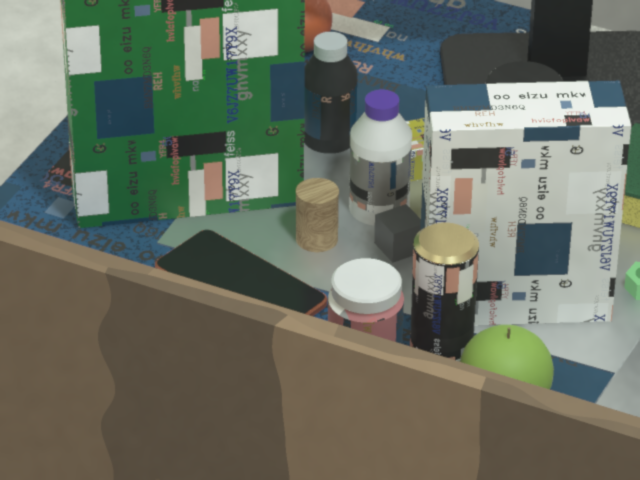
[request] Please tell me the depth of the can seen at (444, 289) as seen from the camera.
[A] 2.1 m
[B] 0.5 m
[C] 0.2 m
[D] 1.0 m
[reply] A
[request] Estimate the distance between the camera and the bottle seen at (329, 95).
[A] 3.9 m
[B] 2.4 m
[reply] B
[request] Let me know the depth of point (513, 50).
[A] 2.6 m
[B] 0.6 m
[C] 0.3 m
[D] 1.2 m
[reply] A
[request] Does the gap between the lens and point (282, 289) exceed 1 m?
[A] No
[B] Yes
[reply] B
